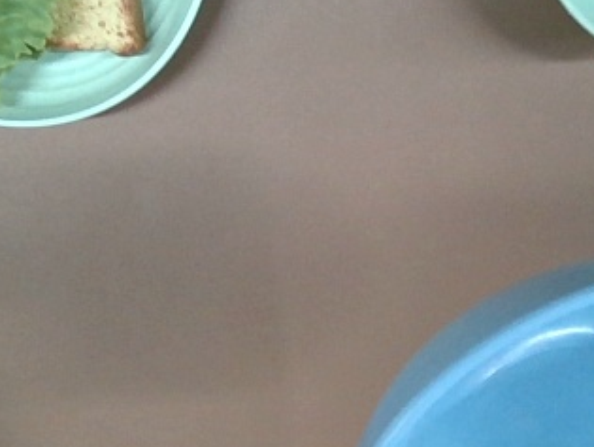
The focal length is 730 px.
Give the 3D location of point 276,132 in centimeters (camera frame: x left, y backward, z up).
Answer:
(1.0, -39.3, 4.6)

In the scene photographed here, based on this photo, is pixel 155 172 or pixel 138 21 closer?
pixel 138 21

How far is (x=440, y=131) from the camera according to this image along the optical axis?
385mm

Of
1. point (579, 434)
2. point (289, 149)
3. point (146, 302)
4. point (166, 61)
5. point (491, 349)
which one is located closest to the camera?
point (491, 349)

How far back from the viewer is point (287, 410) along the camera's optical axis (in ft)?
1.46

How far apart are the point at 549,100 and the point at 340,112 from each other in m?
0.11

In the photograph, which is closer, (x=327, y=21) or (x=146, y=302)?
(x=327, y=21)

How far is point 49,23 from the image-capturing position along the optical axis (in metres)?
0.35

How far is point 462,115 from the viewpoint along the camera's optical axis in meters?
0.38

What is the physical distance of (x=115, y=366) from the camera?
444 mm

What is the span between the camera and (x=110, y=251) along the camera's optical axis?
0.42 metres

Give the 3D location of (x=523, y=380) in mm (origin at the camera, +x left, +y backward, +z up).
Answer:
(-58, -180, -40)

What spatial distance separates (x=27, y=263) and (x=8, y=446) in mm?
128

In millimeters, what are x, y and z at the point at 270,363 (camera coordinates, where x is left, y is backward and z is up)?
(15, -434, -83)

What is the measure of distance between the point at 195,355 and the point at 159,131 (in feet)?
0.43

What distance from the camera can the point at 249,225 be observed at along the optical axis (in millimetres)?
410

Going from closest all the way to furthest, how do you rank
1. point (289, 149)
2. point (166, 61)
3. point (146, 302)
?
point (166, 61) → point (289, 149) → point (146, 302)

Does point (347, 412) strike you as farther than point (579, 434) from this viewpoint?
Yes

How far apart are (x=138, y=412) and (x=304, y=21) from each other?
250 millimetres

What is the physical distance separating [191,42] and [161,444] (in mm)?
242

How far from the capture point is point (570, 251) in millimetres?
398

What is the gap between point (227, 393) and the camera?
44.3 cm

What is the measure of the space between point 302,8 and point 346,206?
0.334ft
